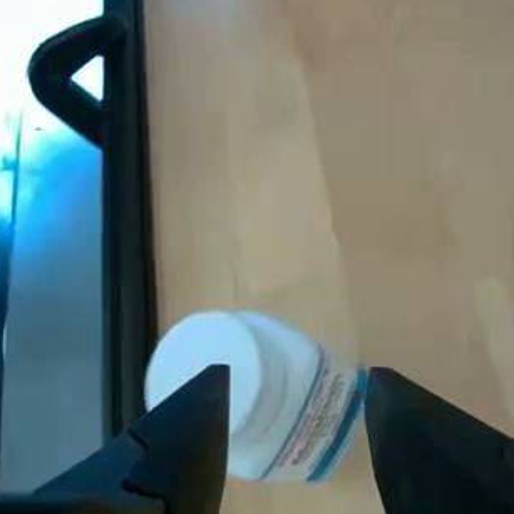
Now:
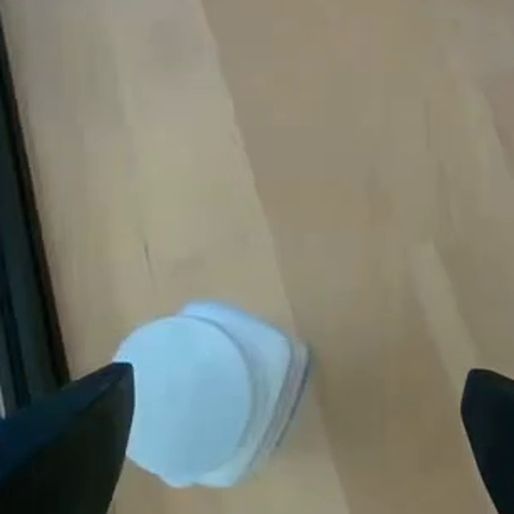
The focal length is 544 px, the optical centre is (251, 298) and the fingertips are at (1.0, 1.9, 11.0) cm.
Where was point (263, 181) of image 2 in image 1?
[342, 225]
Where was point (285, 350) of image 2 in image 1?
[314, 358]
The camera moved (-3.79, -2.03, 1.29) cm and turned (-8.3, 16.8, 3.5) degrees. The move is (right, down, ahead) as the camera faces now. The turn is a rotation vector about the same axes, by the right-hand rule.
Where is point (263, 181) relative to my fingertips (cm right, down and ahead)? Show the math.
Match in image 1: (342, 225)
Lens distortion: small
Without the rotation = (342, 225) rotated by (8.3, -16.8, -3.5) degrees = (174, 142)
Disparity in x = 174 - 263 = -89 px
Pixels from centre = 174 - 251 = -77 px
Depth = (focal length * move right - pixels from centre * move ahead) / disparity = (544 * (-3.79) - (-77) * 1.29) / (-89) = (-2061.76 - (-99.33)) / (-89) = -1962.43 / (-89) = 22.0 cm
Right of the camera = (x - centre x) * depth / focal length = (263 - 251) * 22.0 / 544 = 0.5 cm
Down from the camera = (y - centre y) * depth / focal length = (181 - 298) * 22.0 / 544 = -4.7 cm
Offset = (right, down, depth) - fingertips = (0.5, -4.7, 22.0) - (1.0, 1.9, 11.0) = (-0.5, -6.6, 11.0) cm
Would closing now pinch that exact spot? no
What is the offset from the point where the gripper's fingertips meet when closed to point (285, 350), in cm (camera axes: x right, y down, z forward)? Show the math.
Match in image 1: (314, 358)
Lens distortion: small
Without the rotation = (314, 358) rotated by (8.3, -16.8, -3.5) degrees = (154, 280)
Disparity in x = 154 - 285 = -131 px
Pixels from centre = 154 - 251 = -97 px
Depth = (focal length * move right - pixels from centre * move ahead) / disparity = (544 * (-3.79) - (-97) * 1.29) / (-131) = (-2061.76 - (-125.13)) / (-131) = -1936.63 / (-131) = 14.8 cm
Right of the camera = (x - centre x) * depth / focal length = (285 - 251) * 14.8 / 544 = 0.9 cm
Down from the camera = (y - centre y) * depth / focal length = (350 - 298) * 14.8 / 544 = 1.4 cm
Offset = (right, down, depth) - fingertips = (0.9, 1.4, 14.8) - (1.0, 1.9, 11.0) = (-0.1, -0.5, 3.8) cm
Would closing now pinch that exact spot? no
